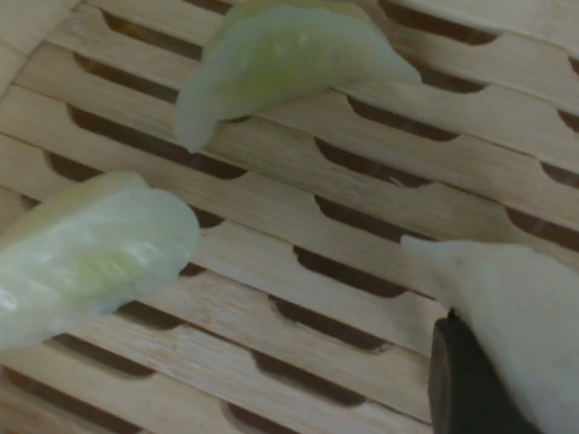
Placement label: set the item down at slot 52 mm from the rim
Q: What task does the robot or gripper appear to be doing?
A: handling dumplings in a steamer
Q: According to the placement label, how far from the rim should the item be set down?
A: 52 mm
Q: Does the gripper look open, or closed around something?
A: It appears to be closed around a white item at the right edge.
Q: Measure pixel (57, 297) to pixel (124, 322), straight line. [mm] Digits only.
A: 20
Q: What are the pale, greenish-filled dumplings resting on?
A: They are resting on a slatted bamboo surface.
Q: please estimate depth for pixel (449, 204)
[mm] Digits only.
A: 144
Q: the depth at pixel (57, 297)? [mm] Digits only.
A: 133
